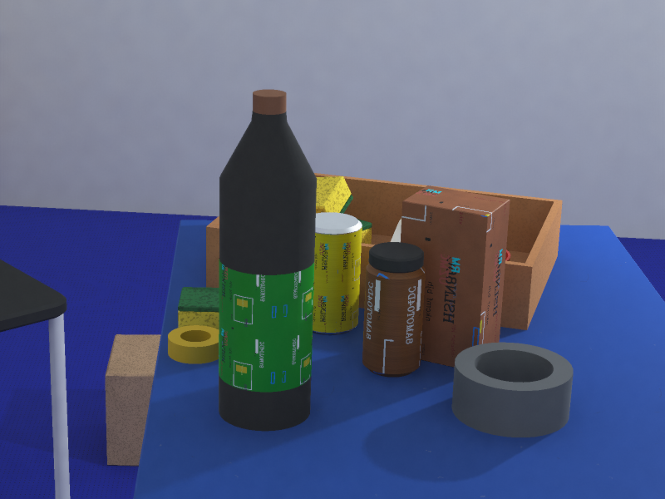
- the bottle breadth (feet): 0.3
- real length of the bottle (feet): 1.0
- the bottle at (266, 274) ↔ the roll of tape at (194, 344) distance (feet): 0.7
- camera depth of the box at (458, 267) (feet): 4.7
